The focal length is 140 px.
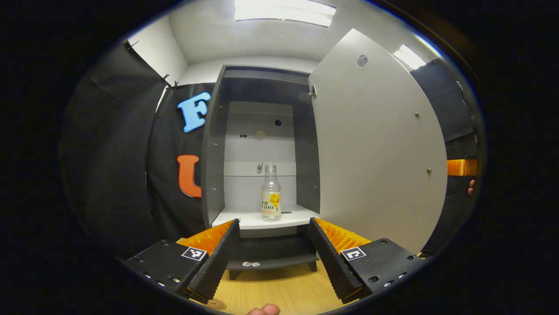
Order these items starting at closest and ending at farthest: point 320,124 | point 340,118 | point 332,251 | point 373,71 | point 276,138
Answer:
point 332,251
point 373,71
point 340,118
point 320,124
point 276,138

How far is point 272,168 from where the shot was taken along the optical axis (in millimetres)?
443

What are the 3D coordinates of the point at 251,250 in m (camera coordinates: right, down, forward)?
(-0.105, 0.423, 0.445)

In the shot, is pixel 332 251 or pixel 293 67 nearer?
pixel 332 251

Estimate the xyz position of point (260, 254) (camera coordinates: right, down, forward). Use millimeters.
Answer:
(-67, 414, 406)

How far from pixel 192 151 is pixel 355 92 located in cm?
90.7

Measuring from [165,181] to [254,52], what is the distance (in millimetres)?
2137

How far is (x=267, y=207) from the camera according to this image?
0.42 meters

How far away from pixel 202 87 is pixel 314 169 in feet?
3.70

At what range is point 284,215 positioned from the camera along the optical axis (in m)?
0.48

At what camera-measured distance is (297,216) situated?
1.463 ft

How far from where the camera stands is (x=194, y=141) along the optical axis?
799mm

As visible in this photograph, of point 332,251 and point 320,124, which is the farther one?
point 320,124

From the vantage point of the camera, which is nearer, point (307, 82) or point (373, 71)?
point (373, 71)

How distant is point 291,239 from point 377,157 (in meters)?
0.55

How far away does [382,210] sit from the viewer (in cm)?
19.2

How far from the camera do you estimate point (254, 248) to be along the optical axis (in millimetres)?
461

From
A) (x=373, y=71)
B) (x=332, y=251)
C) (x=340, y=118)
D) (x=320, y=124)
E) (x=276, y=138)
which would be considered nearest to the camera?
(x=332, y=251)

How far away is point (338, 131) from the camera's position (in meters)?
0.35

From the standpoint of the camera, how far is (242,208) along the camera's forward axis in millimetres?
604

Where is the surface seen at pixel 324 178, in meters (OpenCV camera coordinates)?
(0.143, 0.071, 0.410)

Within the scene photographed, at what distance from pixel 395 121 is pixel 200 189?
3.038 feet

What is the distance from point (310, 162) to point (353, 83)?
1.156 ft
